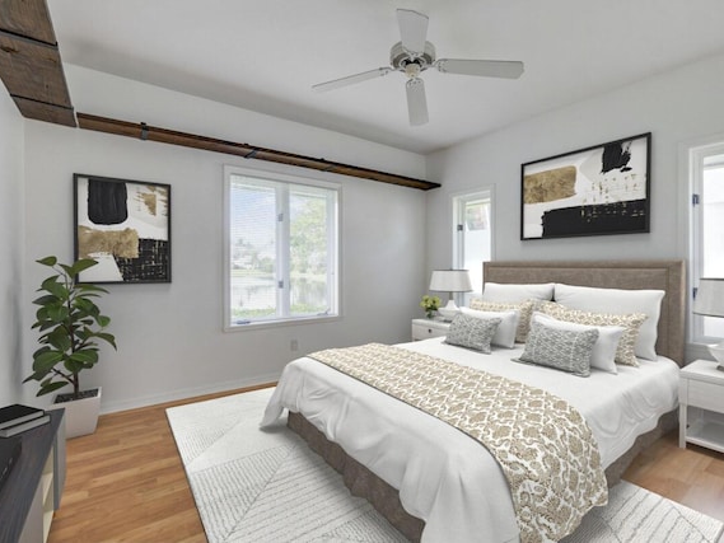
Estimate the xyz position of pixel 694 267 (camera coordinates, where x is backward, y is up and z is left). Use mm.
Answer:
(-2805, 30, -2612)

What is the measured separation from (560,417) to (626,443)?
71 centimetres

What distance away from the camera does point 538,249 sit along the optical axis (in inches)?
149

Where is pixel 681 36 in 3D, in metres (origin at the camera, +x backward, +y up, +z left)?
(-2.40, 1.58, -2.14)

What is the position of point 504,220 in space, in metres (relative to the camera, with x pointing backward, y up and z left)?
(-4.10, 0.57, -1.61)

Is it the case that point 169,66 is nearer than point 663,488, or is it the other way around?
point 663,488

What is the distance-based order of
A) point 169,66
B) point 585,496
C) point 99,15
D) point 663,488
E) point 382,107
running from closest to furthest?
point 585,496, point 663,488, point 99,15, point 169,66, point 382,107

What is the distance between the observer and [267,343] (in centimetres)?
397

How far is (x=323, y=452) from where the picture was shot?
2.34 meters

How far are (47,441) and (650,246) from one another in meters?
4.05

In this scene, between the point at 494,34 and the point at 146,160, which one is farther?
the point at 146,160

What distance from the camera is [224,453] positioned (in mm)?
2478

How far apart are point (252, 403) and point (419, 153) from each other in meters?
3.75

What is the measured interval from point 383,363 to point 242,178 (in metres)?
2.48

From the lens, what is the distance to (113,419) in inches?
121

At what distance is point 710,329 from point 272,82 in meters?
4.03

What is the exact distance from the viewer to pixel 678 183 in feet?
9.26

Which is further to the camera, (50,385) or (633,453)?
(50,385)

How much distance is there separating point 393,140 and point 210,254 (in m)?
2.55

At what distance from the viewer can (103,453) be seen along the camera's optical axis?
2.55 m

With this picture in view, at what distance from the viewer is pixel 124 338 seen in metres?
3.23

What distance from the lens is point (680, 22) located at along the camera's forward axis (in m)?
2.26

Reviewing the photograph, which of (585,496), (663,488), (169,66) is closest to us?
(585,496)
